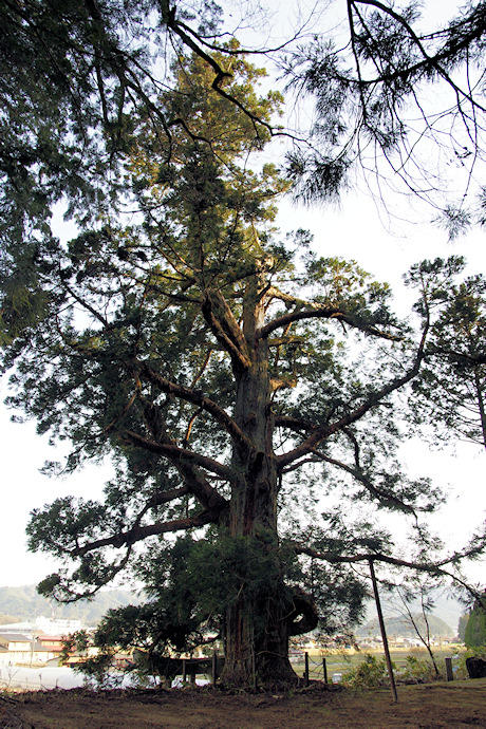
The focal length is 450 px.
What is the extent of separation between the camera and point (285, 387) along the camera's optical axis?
859 centimetres

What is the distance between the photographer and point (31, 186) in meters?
3.61

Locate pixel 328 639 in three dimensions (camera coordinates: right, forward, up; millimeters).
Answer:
(1234, 6551, -3994)

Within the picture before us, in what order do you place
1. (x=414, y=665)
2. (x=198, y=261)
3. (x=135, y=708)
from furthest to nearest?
(x=414, y=665), (x=198, y=261), (x=135, y=708)

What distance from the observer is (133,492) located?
293 inches

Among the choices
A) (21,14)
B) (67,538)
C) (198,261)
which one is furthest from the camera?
(67,538)

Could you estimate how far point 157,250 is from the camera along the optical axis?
5.54 meters

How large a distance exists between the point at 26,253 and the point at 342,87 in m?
2.41

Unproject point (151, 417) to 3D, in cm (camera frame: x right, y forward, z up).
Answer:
(-134, 661, -78)

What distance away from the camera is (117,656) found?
22.2 feet

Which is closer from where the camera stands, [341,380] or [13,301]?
[13,301]

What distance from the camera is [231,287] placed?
8.46 metres

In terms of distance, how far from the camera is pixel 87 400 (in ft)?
20.2

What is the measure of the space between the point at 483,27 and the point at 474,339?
5.13 metres

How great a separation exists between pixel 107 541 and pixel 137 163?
631 centimetres

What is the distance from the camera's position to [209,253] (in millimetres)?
5250

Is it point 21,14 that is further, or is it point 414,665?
point 414,665

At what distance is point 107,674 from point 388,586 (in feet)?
13.3

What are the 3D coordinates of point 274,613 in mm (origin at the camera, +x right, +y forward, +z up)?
(393, 5695, -3139)

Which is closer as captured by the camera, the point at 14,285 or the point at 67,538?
the point at 14,285

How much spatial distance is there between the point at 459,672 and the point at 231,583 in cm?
616

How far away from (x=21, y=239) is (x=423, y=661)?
929cm

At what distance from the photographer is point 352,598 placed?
6.46 meters
